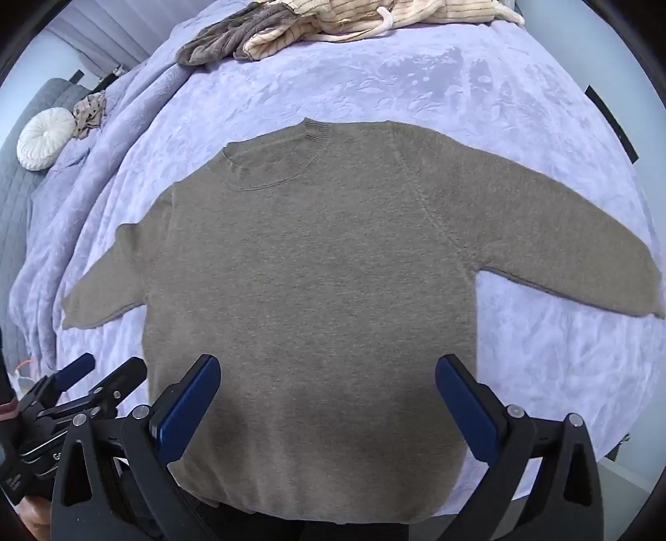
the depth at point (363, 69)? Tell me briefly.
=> Approximately 28.4 centimeters.
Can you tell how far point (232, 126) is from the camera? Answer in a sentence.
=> It's about 33.0 centimeters away.
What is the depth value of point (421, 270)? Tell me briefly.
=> 22.9 centimeters.
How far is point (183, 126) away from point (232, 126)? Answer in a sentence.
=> My estimate is 14.1 centimeters.
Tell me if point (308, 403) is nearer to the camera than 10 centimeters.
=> nope
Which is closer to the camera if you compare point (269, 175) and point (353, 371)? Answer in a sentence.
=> Point (353, 371) is closer.
